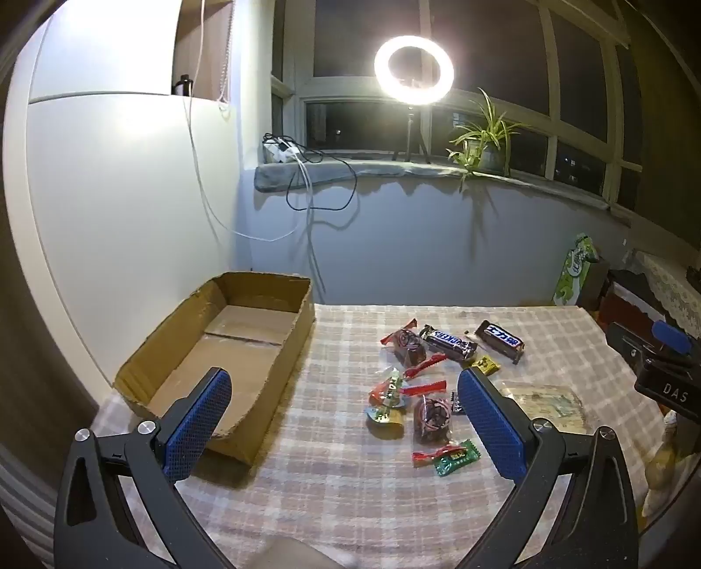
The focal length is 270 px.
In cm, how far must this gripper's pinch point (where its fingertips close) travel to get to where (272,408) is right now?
16.2

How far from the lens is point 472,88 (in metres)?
1.08

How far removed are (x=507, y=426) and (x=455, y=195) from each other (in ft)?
2.51

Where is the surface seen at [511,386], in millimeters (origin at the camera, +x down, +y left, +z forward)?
(120, -207, 277)

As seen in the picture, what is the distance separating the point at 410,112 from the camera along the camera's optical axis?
733mm

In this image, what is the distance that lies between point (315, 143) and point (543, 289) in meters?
1.32

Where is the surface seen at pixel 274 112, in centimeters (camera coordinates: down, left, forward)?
(-86.8, 34.4, 107.4)

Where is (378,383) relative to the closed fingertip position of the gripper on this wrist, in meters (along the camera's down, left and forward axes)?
(0.072, -0.038, 0.168)

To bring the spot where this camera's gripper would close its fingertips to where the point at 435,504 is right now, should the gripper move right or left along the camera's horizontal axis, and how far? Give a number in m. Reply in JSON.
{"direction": "right", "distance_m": 0.077}

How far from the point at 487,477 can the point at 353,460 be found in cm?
13.1

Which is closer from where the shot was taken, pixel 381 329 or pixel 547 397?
pixel 547 397

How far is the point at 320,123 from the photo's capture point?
1267 mm

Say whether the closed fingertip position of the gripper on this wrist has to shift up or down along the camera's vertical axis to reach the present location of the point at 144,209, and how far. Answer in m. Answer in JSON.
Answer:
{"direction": "up", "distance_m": 0.167}

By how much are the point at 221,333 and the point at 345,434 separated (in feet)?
0.75

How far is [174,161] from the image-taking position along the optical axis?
15.35 inches

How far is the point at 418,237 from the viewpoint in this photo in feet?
2.54

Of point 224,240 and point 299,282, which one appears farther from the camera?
point 224,240

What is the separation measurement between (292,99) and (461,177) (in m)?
1.03

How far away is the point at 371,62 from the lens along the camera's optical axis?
105.8cm

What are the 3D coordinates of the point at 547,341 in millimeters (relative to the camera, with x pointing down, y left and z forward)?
(81, -325, 340)

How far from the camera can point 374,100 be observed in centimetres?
115.8

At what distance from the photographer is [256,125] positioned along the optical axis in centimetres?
72.3

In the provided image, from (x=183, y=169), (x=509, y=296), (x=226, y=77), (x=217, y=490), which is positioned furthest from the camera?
(x=509, y=296)

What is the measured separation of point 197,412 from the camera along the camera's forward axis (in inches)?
2.93

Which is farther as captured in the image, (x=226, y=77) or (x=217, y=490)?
(x=226, y=77)

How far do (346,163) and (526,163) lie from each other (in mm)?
1355

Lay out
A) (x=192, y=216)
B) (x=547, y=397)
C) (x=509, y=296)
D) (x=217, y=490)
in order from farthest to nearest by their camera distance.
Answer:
1. (x=509, y=296)
2. (x=192, y=216)
3. (x=547, y=397)
4. (x=217, y=490)
